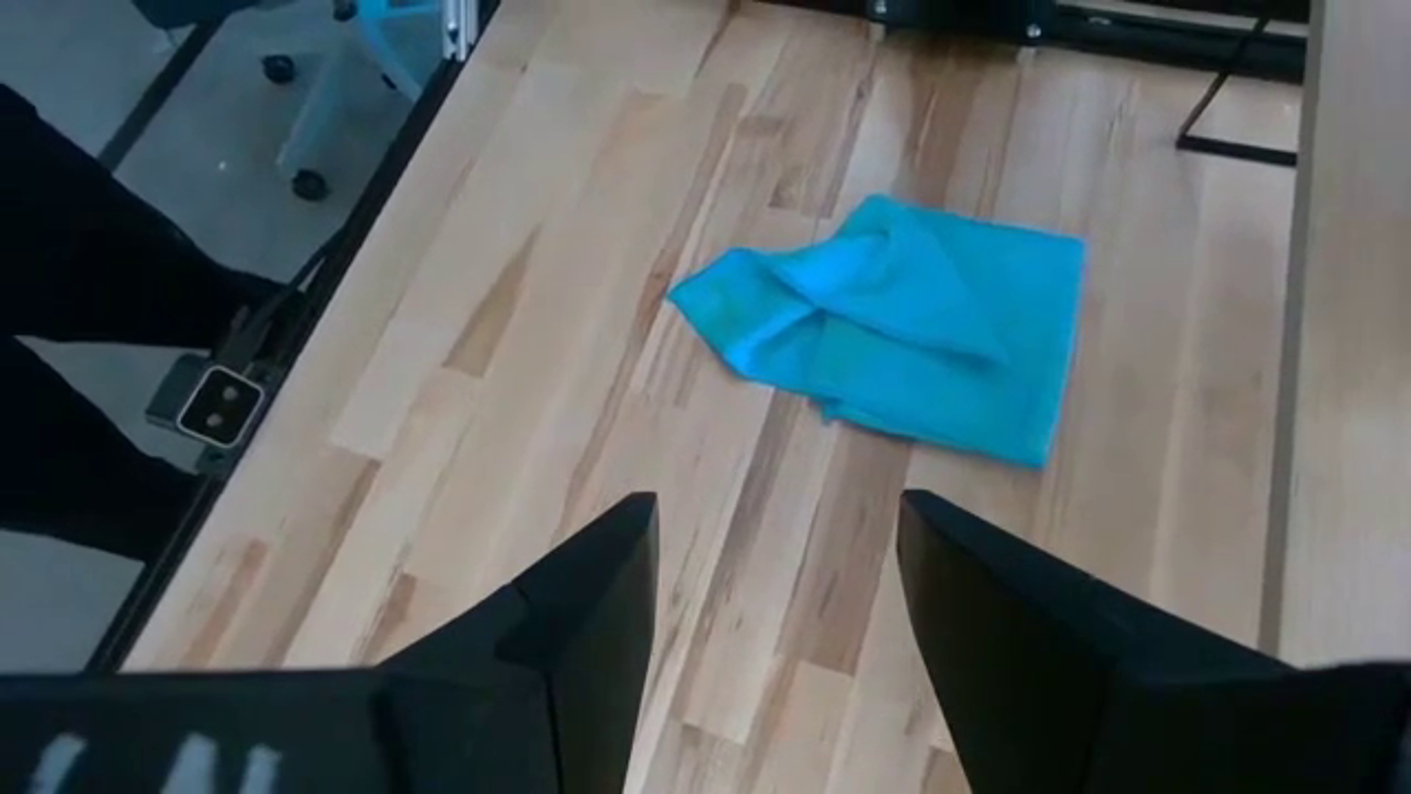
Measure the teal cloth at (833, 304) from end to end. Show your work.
Actual span ≈ 23.1 cm
Edges: (695, 275), (1070, 356)
Apparent span = √((1070 − 695)² + (356 − 275)²) = 384 px
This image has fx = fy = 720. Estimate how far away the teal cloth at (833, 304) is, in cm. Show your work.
Depth = focal length × actual span / apparent span = 720 × 23.1 / 384 = 43.3 cm
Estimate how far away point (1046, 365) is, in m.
0.407
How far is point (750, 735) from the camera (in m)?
0.369
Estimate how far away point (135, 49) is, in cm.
171.0
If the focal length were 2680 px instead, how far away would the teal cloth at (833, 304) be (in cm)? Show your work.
Depth = focal length × actual span / apparent span = 2680 × 23.1 / 384 = 161.2 cm
